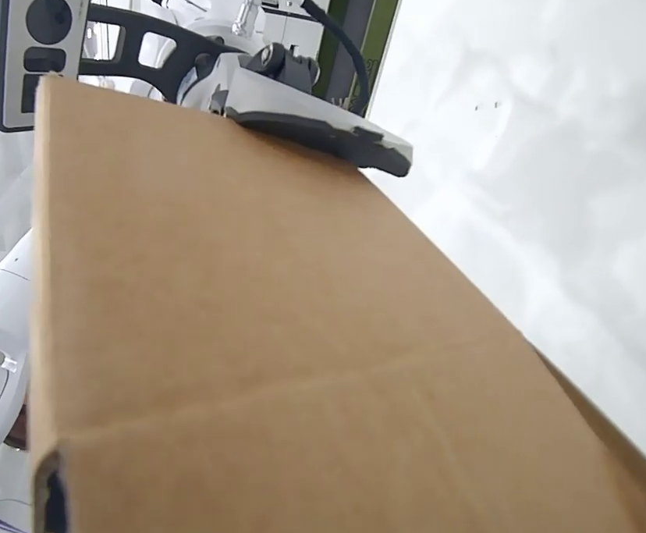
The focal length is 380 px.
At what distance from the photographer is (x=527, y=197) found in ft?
0.988

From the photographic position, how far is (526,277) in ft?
1.012

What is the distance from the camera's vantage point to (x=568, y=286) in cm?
27.6

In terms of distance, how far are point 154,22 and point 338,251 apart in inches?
7.05

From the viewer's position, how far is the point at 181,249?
54 millimetres

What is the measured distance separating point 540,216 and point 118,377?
317 millimetres

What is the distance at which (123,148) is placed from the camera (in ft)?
0.210

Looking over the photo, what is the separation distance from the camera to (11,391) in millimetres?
363

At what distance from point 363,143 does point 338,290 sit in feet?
0.179

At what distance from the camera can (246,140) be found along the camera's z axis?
8.7 cm

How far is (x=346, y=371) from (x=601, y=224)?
0.266 m

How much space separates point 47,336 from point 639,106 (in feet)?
0.994

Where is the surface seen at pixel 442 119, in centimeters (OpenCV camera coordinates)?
(12.4, -15.5, 38.8)

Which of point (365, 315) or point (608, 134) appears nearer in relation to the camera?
point (365, 315)

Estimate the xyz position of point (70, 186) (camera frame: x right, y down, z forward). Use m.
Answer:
(-0.039, -0.012, 0.052)

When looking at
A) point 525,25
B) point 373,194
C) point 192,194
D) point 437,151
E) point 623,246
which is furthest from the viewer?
point 437,151

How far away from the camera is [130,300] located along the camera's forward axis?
1.81 inches

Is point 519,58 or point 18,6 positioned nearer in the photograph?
point 18,6

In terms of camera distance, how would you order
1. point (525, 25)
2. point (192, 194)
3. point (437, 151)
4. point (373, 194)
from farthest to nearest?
point (437, 151)
point (525, 25)
point (373, 194)
point (192, 194)

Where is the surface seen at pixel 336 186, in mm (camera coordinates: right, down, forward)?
(3, -20, 91)

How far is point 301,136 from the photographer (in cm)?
9.7

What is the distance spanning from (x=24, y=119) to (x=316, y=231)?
0.471ft

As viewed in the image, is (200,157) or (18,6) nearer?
(200,157)
